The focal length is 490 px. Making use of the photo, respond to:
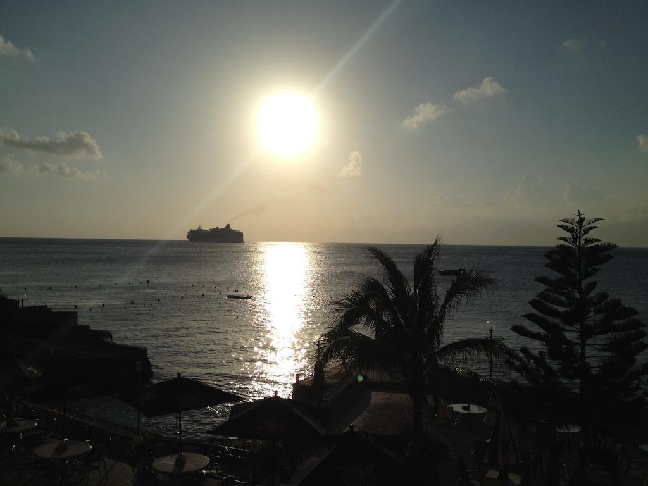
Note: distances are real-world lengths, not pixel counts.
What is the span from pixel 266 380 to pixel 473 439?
48.2 ft

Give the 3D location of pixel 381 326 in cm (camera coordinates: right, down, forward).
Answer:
(138, 198, 1158)

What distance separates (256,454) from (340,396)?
5.72 meters

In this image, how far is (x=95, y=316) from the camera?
47.4 metres

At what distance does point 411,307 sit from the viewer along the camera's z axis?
11.9 meters

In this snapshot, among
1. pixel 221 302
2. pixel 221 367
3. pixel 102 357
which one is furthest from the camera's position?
pixel 221 302

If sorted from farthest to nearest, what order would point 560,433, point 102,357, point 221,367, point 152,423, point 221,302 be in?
1. point 221,302
2. point 221,367
3. point 102,357
4. point 152,423
5. point 560,433

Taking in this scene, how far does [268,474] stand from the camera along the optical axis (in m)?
10.2

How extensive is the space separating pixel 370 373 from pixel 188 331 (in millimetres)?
25918

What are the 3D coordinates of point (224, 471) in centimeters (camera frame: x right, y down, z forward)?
(-220, 506, 1073)

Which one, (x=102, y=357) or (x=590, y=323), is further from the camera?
(x=102, y=357)

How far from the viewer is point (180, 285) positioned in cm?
7894

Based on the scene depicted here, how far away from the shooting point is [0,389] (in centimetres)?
1252

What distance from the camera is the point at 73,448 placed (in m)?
9.41

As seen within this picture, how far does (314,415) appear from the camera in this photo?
9.20 m

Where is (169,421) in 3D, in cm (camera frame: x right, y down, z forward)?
(-610, 705, 1914)

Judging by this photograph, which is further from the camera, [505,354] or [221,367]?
[221,367]

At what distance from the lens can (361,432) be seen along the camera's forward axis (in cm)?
707

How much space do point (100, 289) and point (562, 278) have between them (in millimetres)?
67228

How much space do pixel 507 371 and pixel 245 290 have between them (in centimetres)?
5526

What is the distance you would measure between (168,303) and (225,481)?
51.3m

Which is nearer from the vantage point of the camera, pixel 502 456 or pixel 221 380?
pixel 502 456

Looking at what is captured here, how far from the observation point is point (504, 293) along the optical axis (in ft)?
239
